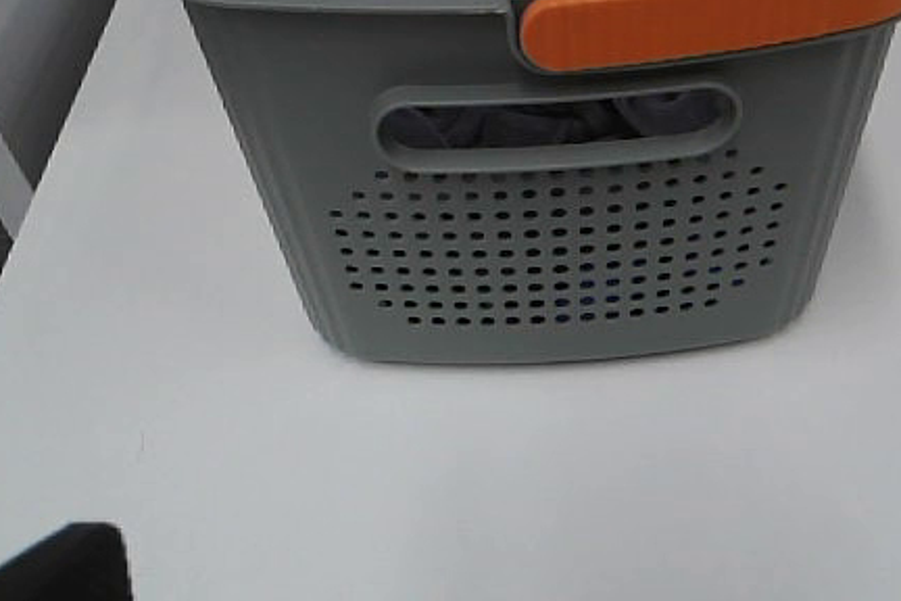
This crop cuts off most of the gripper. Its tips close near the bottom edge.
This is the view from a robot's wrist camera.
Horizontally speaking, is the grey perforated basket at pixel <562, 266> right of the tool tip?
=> yes
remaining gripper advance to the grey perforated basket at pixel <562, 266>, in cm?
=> I'd say 27.7 centimeters.
